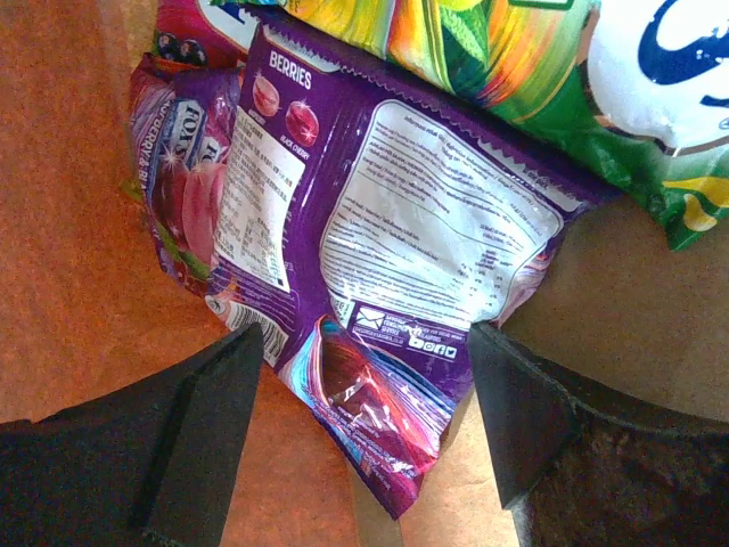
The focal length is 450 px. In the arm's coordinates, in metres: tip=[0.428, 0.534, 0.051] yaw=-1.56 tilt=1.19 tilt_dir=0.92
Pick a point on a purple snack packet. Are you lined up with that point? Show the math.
Purple snack packet: pixel (391, 219)
Spot straight below the gripper: (366, 334)
Error right in the picture ≈ 0.022 m
Error up in the picture ≈ 0.041 m
Picture right, in the arm's axes = (cos(yaw), sin(yaw)) = (cos(-1.56), sin(-1.56)) = (0.011, -1.000)
Picture up, in the arm's axes = (-sin(yaw), cos(yaw)) = (1.000, 0.011)
Move = error right × picture right + error up × picture up = 0.022 × (0.011, -1.000) + 0.041 × (1.000, 0.011) = (0.041, -0.022) m
New position = tip + move = (0.428, 0.534) + (0.041, -0.022) = (0.469, 0.512) m
Distance to move = √(0.041² + (-0.022)²) = 0.047 m
Lined up (within 0.02 m)? 0.047 ≥ 0.02, so no
